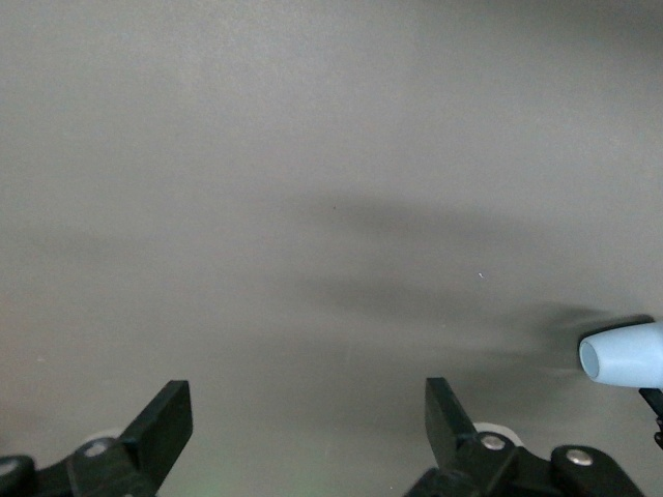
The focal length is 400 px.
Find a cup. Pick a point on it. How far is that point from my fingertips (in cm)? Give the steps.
Where the fingertips would meet: at (309, 404), depth ≈ 16.4 cm
Cup: at (627, 354), depth ≈ 45.8 cm
Forward = object depth - fingertip depth = 45.8 - 16.4 = 29.4 cm
Right of the fingertips ≈ 34.7 cm
Down from the fingertips ≈ 5.5 cm
Total distance = √(forward² + right² + down²) = √(29.4² + 34.7² + 5.5²) = 45.8 cm
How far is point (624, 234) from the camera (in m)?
0.46
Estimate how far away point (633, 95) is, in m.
0.41
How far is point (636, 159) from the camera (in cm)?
43.1
